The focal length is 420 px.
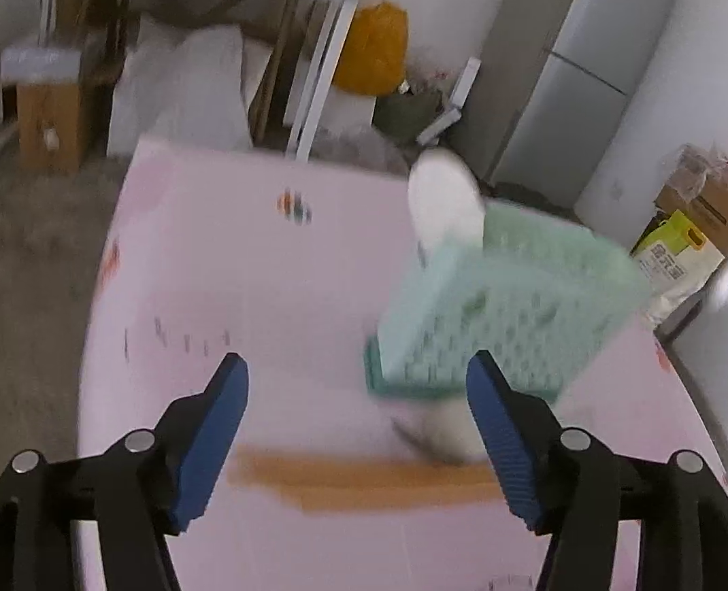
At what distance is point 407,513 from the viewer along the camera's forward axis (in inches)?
9.52

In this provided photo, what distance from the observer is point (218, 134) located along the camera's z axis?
137.3cm

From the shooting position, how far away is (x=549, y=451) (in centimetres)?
7.6

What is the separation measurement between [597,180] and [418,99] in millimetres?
1099

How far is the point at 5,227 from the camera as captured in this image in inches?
32.44

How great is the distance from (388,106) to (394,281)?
63.81 inches

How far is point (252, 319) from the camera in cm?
31.7

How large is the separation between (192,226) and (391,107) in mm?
1654

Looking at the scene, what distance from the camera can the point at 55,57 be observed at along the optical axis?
2.606ft

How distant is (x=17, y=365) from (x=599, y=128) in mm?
2427

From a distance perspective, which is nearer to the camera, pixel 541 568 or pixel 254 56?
pixel 541 568

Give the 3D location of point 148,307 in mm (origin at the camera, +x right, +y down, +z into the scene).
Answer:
(-163, 12, 288)

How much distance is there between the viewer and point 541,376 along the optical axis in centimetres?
31.6

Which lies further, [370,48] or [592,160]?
[592,160]

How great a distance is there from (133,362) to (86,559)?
0.455 feet

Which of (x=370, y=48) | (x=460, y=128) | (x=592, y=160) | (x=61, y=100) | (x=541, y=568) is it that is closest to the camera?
(x=541, y=568)

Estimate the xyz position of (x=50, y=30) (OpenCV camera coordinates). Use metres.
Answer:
(-1.095, -0.882, 0.919)

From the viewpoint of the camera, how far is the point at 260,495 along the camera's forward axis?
22.2 centimetres

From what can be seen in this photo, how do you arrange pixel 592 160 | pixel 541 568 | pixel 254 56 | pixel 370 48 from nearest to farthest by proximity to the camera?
pixel 541 568
pixel 254 56
pixel 370 48
pixel 592 160

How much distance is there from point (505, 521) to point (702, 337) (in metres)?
1.708

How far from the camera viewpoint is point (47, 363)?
2.177ft

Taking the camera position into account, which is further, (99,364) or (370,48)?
(370,48)

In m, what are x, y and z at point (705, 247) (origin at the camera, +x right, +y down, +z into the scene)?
(1.146, -0.128, 1.054)
